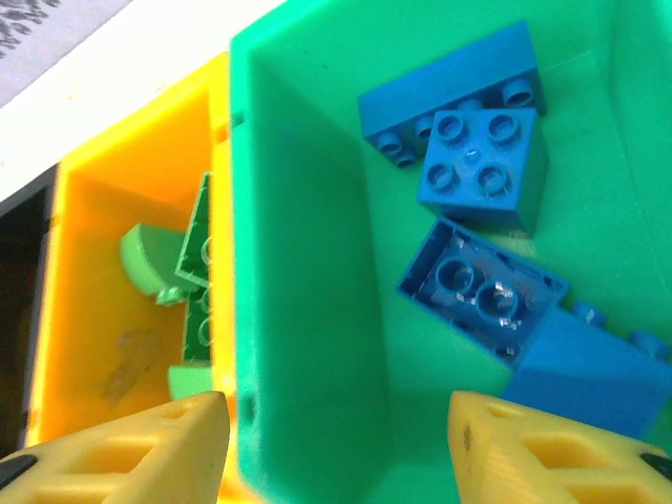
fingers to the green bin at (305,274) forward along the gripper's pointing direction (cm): 4.9
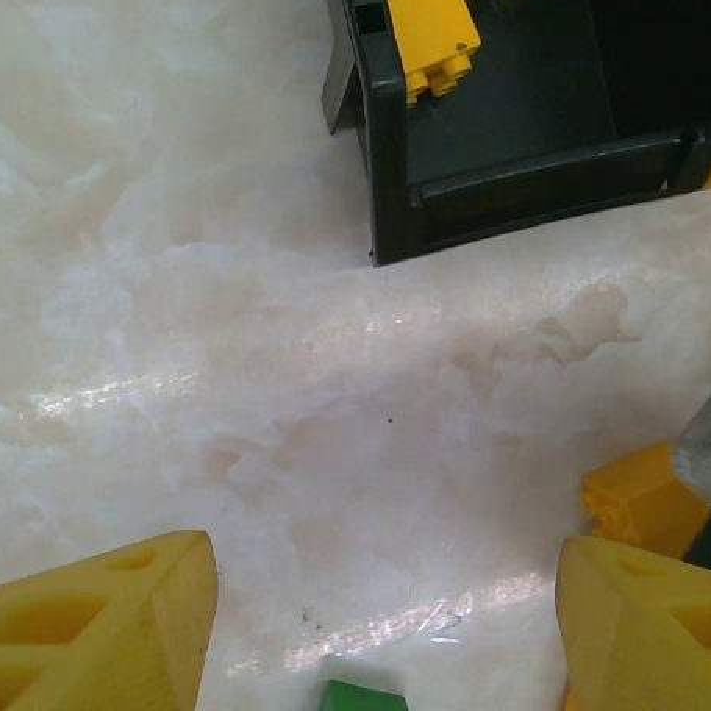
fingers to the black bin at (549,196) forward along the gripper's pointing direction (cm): 13.1
